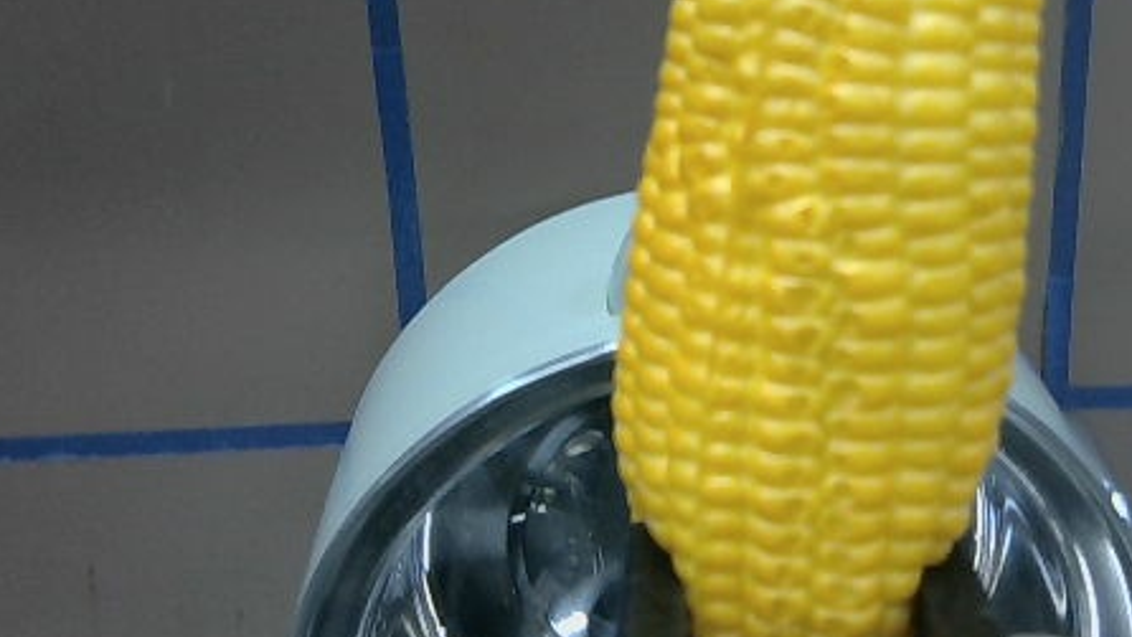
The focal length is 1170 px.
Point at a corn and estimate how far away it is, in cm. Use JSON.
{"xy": [828, 267], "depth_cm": 12.2}
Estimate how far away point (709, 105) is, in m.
0.123
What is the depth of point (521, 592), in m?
0.402
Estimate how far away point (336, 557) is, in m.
0.302
